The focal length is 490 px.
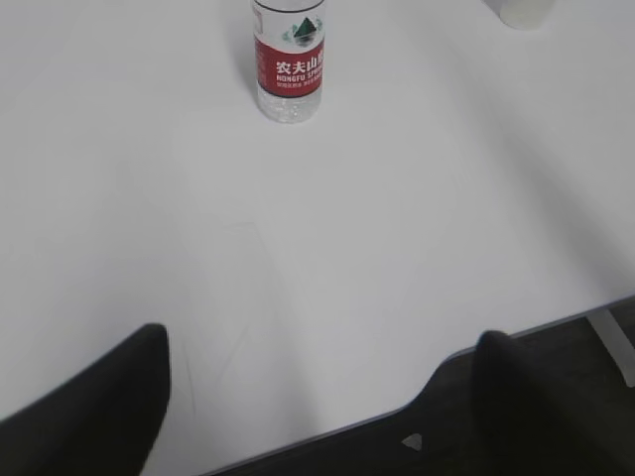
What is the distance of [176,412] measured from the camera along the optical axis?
322mm

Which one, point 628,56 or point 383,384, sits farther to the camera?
point 628,56

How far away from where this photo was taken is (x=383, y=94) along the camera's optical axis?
507 millimetres

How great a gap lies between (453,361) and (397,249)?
97 millimetres

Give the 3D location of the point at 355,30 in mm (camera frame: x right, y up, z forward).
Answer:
(44, 223, 570)

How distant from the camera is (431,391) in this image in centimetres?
34.0

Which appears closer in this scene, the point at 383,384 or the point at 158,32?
the point at 383,384

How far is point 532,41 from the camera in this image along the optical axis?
0.565m

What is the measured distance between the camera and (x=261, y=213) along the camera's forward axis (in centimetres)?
41.5

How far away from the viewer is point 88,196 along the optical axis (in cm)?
42.0

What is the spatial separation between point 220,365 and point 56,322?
0.409 feet

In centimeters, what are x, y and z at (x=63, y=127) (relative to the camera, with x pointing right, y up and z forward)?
(-24.0, 8.9, 46.6)

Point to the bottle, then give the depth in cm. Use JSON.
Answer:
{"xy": [289, 64], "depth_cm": 42.4}

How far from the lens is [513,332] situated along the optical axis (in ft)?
1.183

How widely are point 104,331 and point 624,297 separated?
0.392 m

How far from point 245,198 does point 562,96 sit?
1.137 feet

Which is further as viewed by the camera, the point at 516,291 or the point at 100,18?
the point at 100,18

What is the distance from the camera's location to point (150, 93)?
49.7 cm
